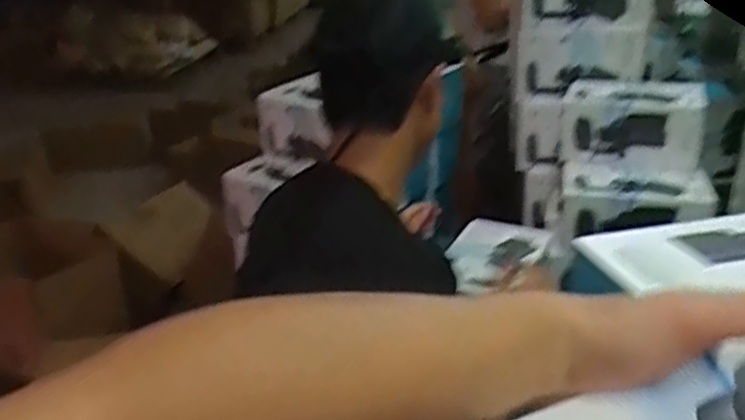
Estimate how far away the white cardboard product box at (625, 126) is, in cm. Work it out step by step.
Edges: (560, 116), (704, 129)
Real span ~ 27.2 cm
Apparent span = sqrt((704 - 560)**2 + (129 - 116)**2) = 145 px
Focal length ~ 710 px
Distance = focal length * real span / apparent span = 710 * 27.2 / 145 = 133.2 cm
